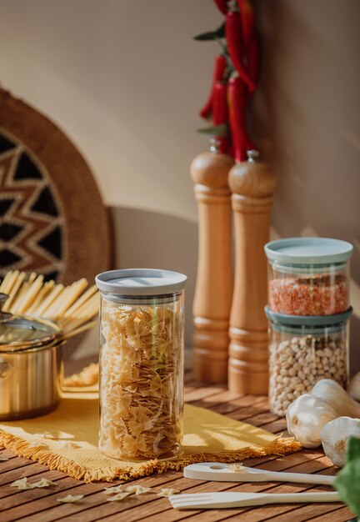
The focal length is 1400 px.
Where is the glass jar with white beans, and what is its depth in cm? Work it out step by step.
Position in the image: (305, 354)
Endpoints: (269, 403), (350, 308)
Span in the image = sqrt((350 - 269)**2 + (403 - 308)**2) = 125 px
Physical span ~ 14.8 cm
Distance = focal length * physical span / span in the image = 1400 * 14.8 / 125 = 165.8 cm
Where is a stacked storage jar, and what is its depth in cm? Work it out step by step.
Position in the image: (307, 314)
Endpoints: (283, 414), (313, 238)
Span in the image = sqrt((313 - 283)**2 + (414 - 238)**2) = 179 px
Physical span ~ 21.3 cm
Distance = focal length * physical span / span in the image = 1400 * 21.3 / 179 = 166.6 cm
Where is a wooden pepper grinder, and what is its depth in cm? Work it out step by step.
Position in the image: (250, 275)
Endpoints: (247, 392), (253, 150)
Span in the image = sqrt((253 - 247)**2 + (392 - 150)**2) = 242 px
Physical span ~ 30.4 cm
Distance = focal length * physical span / span in the image = 1400 * 30.4 / 242 = 175.9 cm
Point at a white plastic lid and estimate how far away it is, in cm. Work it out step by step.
Position in the image: (141, 282)
Endpoints: (95, 281), (186, 281)
Span in the image = 186 - 95 = 91 px
Physical span ~ 9.9 cm
Distance = focal length * physical span / span in the image = 1400 * 9.9 / 91 = 152.3 cm
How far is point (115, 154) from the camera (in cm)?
203.2
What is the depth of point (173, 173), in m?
1.965
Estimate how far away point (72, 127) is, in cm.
206.7
